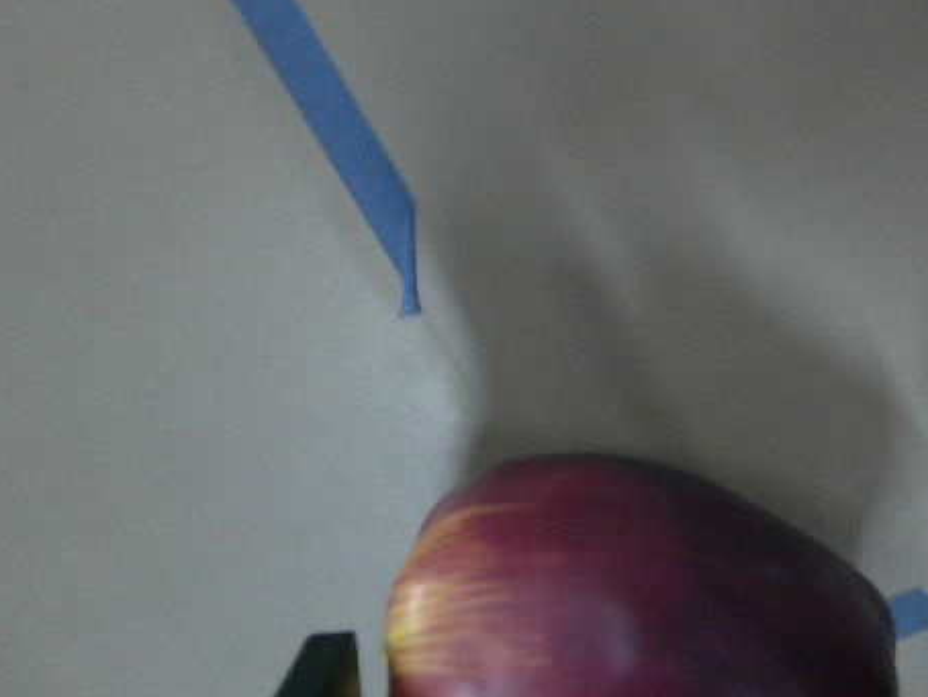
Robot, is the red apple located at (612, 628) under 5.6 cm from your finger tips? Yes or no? yes
